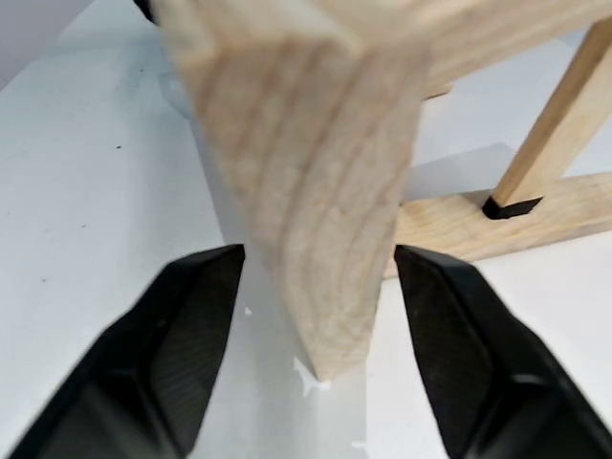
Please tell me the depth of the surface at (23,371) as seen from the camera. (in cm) about 13 cm
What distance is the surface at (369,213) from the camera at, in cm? about 7 cm
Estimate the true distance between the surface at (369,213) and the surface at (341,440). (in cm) about 10 cm
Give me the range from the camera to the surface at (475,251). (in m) about 0.17 m
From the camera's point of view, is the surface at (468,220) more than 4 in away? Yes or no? yes
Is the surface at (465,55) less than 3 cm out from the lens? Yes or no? no
